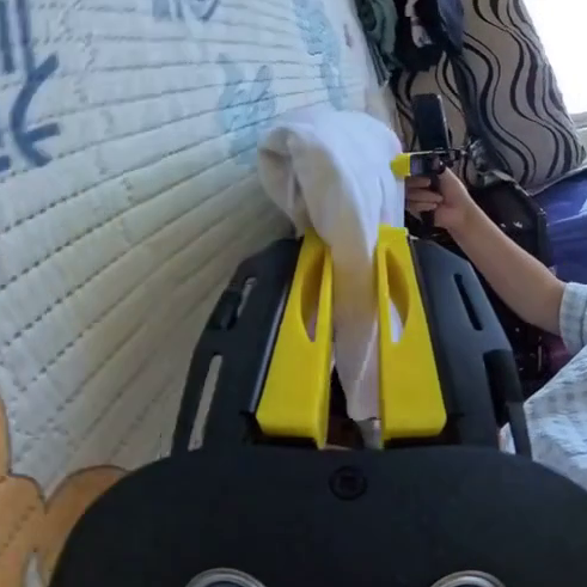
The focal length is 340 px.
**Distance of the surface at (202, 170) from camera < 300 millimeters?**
yep

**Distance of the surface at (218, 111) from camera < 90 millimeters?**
nope

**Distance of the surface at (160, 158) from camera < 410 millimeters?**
yep

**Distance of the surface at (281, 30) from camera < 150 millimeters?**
nope

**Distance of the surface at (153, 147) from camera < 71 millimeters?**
nope

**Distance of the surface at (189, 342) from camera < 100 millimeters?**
nope

